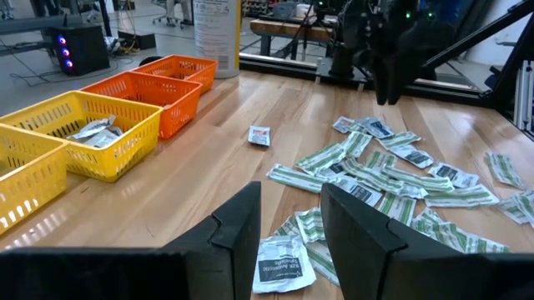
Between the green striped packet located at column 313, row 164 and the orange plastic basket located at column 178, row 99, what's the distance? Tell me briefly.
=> roughly 0.216 m
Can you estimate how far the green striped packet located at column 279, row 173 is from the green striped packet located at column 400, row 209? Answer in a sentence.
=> I get 0.151 m.
